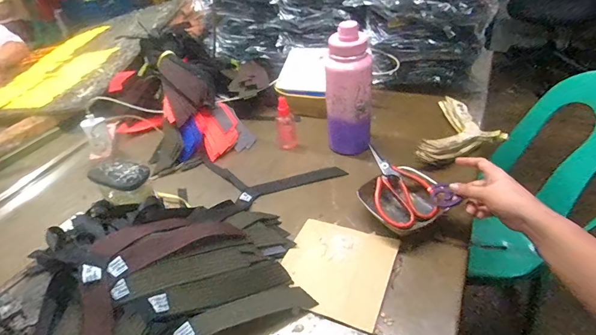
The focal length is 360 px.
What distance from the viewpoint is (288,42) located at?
1.08m

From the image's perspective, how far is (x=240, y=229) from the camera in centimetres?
57.1

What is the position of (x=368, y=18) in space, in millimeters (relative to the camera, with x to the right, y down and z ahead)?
(175, -370, 901)

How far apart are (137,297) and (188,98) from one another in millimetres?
467

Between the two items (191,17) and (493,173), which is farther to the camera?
(191,17)

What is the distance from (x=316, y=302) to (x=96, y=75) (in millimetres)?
919

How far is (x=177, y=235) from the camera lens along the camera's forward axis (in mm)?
522

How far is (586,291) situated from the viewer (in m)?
0.42

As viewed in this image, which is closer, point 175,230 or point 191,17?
point 175,230

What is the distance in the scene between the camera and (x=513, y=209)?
48.0cm

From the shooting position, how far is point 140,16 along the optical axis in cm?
133.2

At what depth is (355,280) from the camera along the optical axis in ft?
1.73

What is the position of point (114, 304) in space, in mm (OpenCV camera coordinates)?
(-231, 173, 458)

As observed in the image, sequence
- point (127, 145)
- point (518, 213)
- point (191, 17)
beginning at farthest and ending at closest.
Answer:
point (191, 17) → point (127, 145) → point (518, 213)

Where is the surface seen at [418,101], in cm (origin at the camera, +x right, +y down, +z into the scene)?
(29.5, -16.3, 89.2)

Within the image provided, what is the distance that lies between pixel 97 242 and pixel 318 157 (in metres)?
0.47

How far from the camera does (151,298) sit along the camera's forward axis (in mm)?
473

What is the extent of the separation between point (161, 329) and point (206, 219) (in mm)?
169

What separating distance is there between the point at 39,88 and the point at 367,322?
115.3 centimetres

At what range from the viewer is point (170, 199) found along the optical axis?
0.70m

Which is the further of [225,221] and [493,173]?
[225,221]

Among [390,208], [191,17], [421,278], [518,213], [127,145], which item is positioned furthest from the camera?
[191,17]

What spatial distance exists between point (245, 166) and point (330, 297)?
1.270ft
